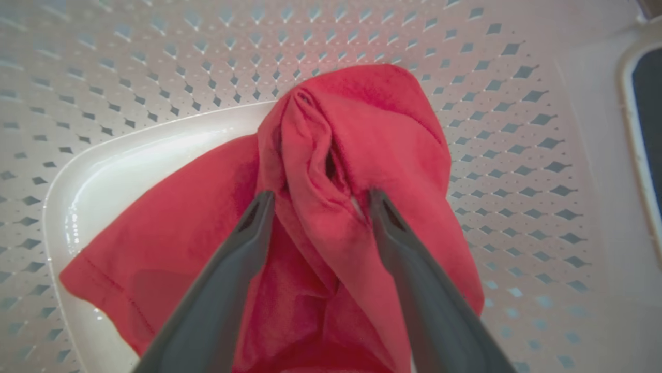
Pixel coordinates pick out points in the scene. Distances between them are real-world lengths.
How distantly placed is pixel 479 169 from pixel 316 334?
14.2cm

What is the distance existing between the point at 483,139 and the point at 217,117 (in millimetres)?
167

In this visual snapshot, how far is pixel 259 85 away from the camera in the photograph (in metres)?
0.155

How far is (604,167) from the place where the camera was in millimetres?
103

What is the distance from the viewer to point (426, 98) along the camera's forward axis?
0.490ft

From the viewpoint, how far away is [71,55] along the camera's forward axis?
0.088 metres

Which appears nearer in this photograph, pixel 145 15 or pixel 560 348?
pixel 145 15

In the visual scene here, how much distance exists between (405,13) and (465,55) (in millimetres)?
39

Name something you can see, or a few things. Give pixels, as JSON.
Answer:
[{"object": "clothing", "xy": [362, 119]}]

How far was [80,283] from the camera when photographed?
136 millimetres

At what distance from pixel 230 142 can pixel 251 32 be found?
0.072m

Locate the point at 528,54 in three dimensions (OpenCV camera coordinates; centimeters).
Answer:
(8.9, -5.6, 11.1)

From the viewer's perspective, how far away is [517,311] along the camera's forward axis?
5.50 inches

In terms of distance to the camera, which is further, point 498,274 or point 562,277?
point 498,274

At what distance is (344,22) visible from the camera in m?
0.122

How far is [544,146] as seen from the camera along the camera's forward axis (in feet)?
0.395

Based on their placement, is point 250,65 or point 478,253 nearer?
point 250,65

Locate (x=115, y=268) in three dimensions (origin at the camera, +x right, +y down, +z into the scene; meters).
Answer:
(-0.122, 0.051, 0.137)
